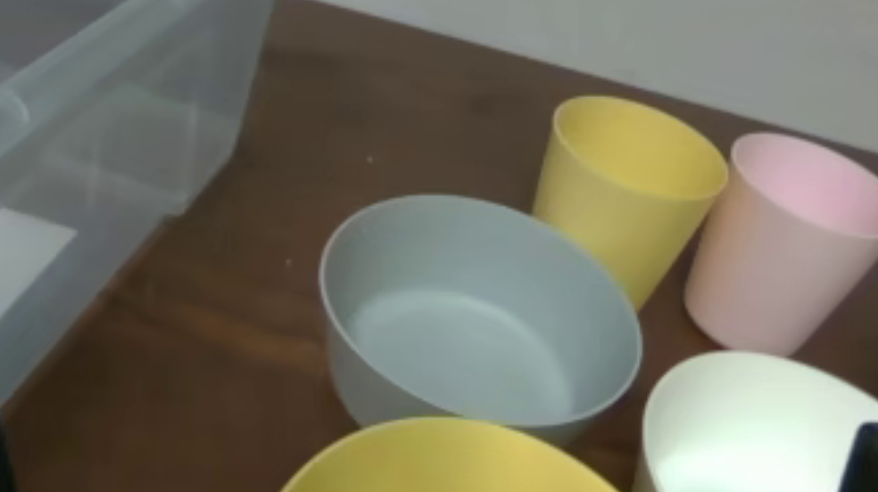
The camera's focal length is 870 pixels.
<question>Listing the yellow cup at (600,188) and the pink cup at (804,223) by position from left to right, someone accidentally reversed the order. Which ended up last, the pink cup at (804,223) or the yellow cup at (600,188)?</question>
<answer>the yellow cup</answer>
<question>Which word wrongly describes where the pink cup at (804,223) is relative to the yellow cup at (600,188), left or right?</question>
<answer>left</answer>
